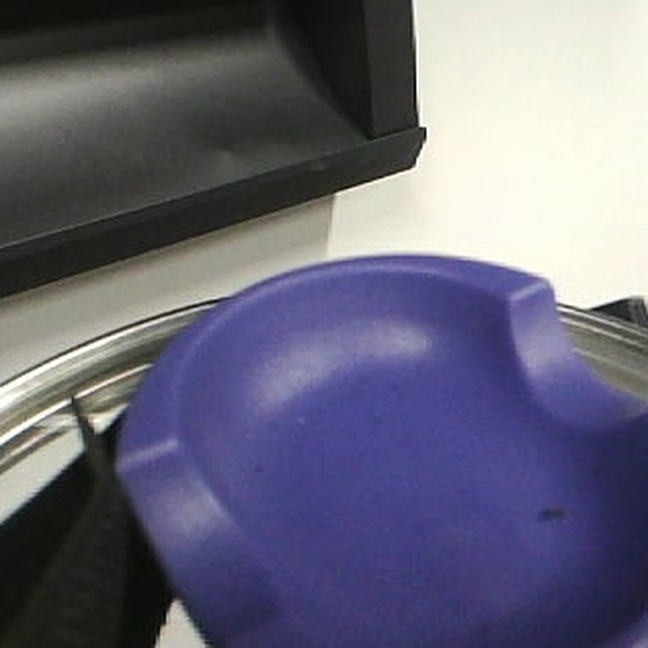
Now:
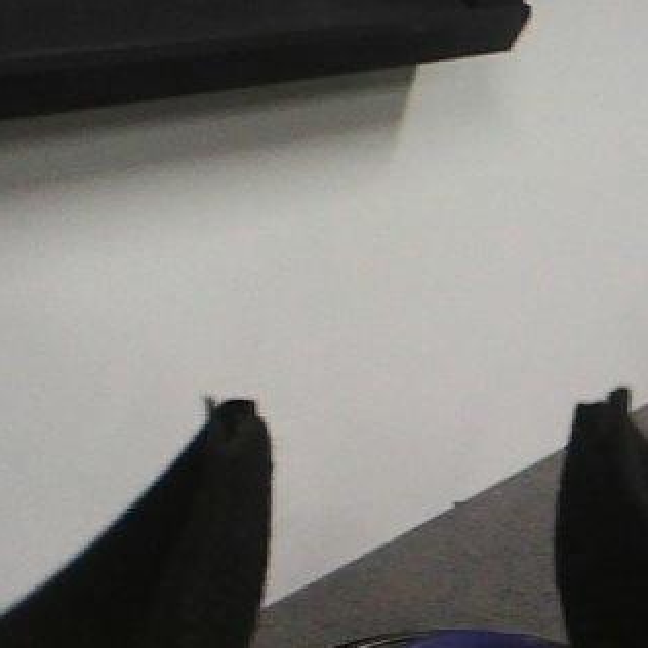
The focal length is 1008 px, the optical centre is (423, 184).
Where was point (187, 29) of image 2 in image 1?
[107, 207]
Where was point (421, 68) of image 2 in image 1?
[338, 195]
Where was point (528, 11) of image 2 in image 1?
[424, 131]
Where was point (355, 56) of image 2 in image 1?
[266, 203]
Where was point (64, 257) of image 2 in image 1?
hidden
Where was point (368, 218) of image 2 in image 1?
hidden
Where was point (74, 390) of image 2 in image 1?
hidden
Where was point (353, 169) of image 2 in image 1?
hidden
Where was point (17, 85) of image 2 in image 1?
out of view
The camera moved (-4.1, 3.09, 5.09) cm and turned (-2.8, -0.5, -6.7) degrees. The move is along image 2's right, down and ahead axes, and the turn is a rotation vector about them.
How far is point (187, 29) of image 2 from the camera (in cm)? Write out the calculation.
In image 1: (107, 207)
Lens distortion: small
Corrected for the turn = (107, 207) rotated by (2.8, 0.5, 6.7) degrees = (119, 121)
Disparity in y = 121 - 29 = 92 px
Pixels from centre = 121 - 184 = -63 px
Depth = (focal length × move down - pixels from centre × move ahead) / disparity = (1008 × 3.09 - (-63) × 5.09) / 92 = (3114.72 - (-320.67)) / 92 = 3435.39 / 92 = 37.3 cm
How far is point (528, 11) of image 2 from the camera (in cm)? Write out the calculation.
In image 1: (424, 131)
Lens distortion: small
Corrected for the turn = (424, 131) rotated by (2.8, 0.5, 6.7) degrees = (442, 83)
Disparity in x = 442 - 528 = -86 px
Pixels from centre = 442 - 423 = 19 px
Depth = (focal length × move right - pixels from centre × move ahead) / disparity = (1008 × (-4.1) - 19 × 5.09) / (-86) = (-4132.8 - 96.71) / (-86) = -4229.51 / (-86) = 49.2 cm
